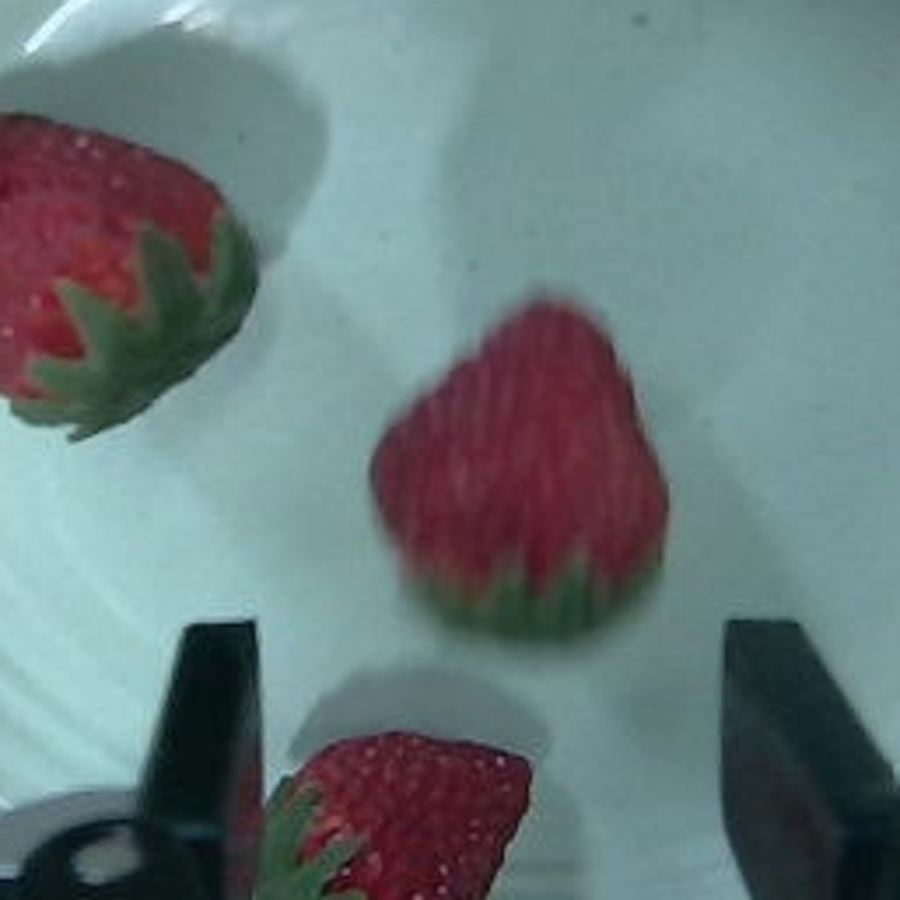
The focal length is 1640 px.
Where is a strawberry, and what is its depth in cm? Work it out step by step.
Pixel: (96, 260)
Opposite edges: (97, 429), (105, 135)
Apparent size = sqrt((105 - 97)**2 + (429 - 135)**2) = 294 px
Actual size ~ 3.0 cm
Distance = focal length * actual size / apparent size = 1640 * 3.0 / 294 = 16.7 cm
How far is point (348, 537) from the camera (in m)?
0.205
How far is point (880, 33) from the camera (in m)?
0.159
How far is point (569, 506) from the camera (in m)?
0.176
